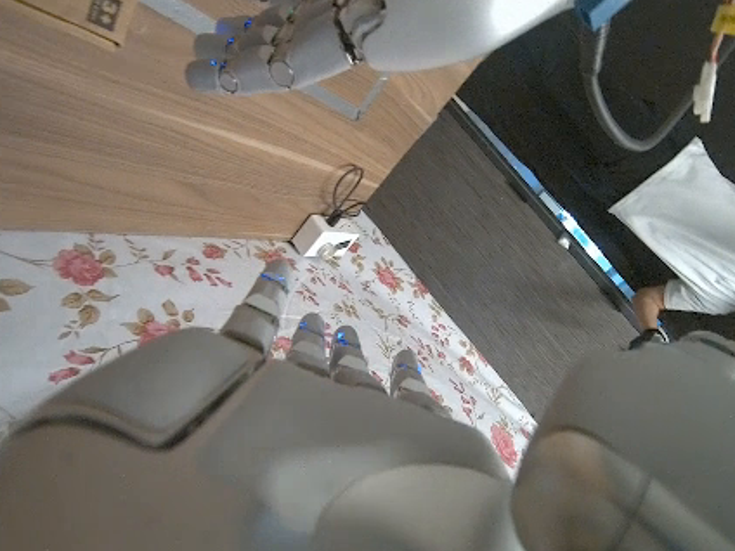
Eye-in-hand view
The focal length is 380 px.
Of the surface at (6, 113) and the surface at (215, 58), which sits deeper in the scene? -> the surface at (6, 113)
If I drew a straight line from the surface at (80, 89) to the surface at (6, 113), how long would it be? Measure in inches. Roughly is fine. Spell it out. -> two inches
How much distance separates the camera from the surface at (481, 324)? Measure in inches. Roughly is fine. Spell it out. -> seventy-eight inches
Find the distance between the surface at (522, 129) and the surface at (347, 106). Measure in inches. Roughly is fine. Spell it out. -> fifty-eight inches
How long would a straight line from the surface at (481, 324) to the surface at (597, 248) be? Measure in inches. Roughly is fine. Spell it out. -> twenty-five inches
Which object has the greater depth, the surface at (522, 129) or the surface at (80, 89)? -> the surface at (522, 129)
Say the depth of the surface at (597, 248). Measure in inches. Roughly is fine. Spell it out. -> sixty-nine inches
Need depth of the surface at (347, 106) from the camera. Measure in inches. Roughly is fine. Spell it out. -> twenty-four inches
